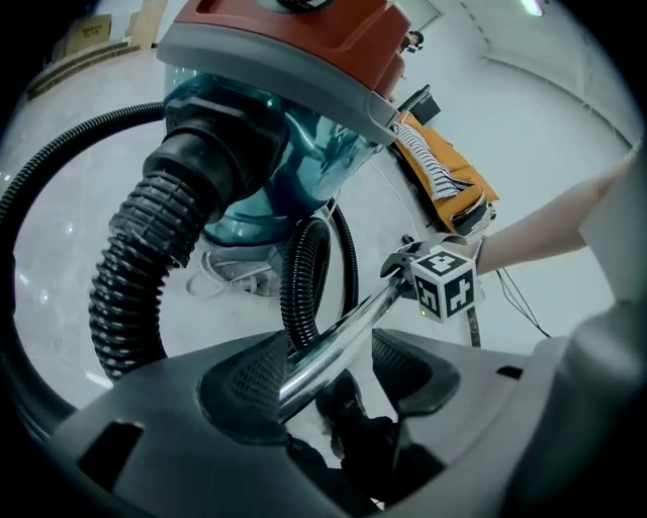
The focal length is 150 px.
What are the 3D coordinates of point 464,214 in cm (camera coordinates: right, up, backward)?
(109.0, 34.3, -94.4)

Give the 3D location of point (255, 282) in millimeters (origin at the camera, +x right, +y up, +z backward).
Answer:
(-153, -53, -308)

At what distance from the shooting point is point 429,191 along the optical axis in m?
1.123

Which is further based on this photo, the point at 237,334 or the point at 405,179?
the point at 405,179

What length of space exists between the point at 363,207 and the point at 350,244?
309 millimetres

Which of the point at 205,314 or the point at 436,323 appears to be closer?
the point at 205,314

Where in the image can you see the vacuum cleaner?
[292, 61]

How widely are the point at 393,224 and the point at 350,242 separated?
478mm

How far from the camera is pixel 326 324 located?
0.377 m

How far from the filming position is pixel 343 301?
433 millimetres

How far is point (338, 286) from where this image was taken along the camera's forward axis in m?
0.444

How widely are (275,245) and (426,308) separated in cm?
25.8

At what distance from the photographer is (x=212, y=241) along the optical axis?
228 millimetres

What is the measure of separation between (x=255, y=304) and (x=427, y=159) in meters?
1.756

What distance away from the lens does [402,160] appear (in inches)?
68.03

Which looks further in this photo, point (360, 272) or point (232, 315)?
point (360, 272)

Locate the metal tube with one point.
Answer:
(343,340)

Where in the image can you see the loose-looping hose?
(130, 262)

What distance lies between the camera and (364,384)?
36.2cm

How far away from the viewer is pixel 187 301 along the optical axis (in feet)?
0.757
